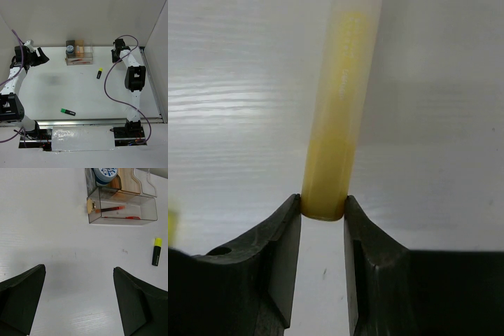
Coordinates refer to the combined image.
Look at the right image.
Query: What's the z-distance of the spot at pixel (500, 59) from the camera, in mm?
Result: 172
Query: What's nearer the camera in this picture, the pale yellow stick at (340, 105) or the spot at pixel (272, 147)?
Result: pale yellow stick at (340, 105)
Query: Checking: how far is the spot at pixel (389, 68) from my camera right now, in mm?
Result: 170
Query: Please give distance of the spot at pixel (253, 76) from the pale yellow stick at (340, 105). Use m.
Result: 0.072
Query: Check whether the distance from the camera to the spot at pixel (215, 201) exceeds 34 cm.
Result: No
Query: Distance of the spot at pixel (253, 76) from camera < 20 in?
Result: Yes
